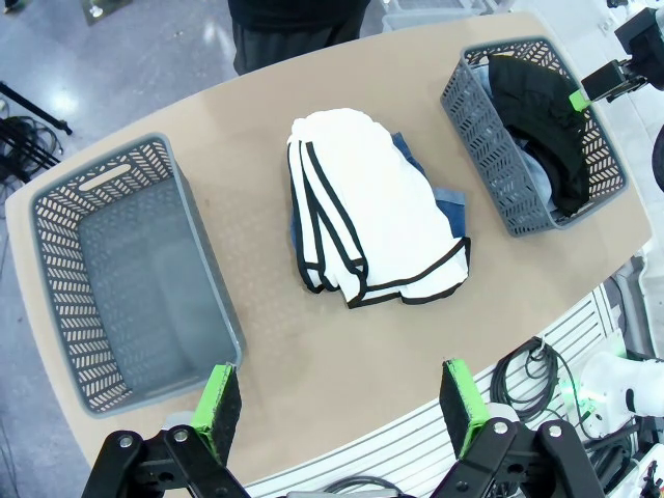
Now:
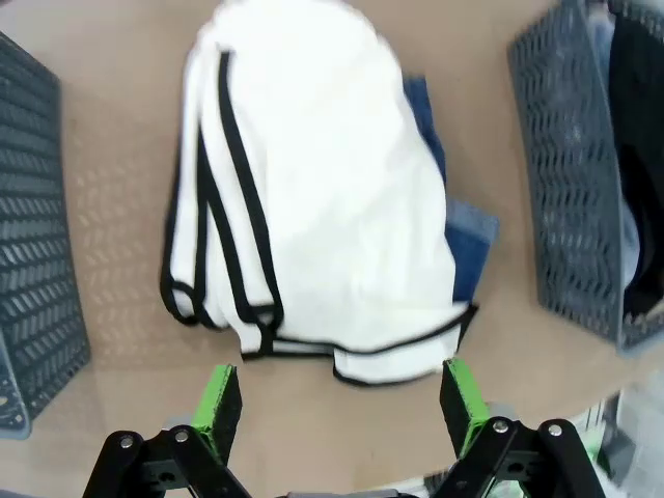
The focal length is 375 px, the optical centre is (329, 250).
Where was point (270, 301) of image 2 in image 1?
[360, 256]
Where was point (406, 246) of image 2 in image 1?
[418, 213]
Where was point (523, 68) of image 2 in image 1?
[451, 107]
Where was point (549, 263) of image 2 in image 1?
[505, 208]
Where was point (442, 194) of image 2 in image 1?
[428, 186]
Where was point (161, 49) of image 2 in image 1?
[251, 150]
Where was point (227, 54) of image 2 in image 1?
[308, 142]
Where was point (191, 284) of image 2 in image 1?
[317, 262]
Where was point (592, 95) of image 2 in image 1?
[486, 107]
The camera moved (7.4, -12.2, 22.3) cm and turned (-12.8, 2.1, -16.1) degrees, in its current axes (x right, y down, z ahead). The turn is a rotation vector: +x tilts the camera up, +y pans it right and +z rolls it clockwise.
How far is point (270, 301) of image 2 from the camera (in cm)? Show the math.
Match in image 1: (360, 256)
Lens distortion: small
Without the rotation = (360, 256) rotated by (12.8, -2.1, 16.1) degrees = (356, 179)
Shift in y = 179 - 301 = -122 px
Pixels from centre = 179 - 250 = -71 px
Depth = (focal length * move down - pixels from centre * move ahead) / shift = (375 * (-12.2) - (-71) * 22.3) / (-122) = (-4575 - (-1583.3)) / (-122) = -2991.7 / (-122) = 24.5 cm
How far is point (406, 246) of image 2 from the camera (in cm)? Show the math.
Match in image 1: (418, 213)
Lens distortion: small
Without the rotation = (418, 213) rotated by (12.8, -2.1, 16.1) degrees = (426, 153)
Shift in y = 153 - 246 = -93 px
Pixels from centre = 153 - 250 = -97 px
Depth = (focal length * move down - pixels from centre * move ahead) / shift = (375 * (-12.2) - (-97) * 22.3) / (-93) = (-4575 - (-2163.1)) / (-93) = -2411.9 / (-93) = 25.9 cm
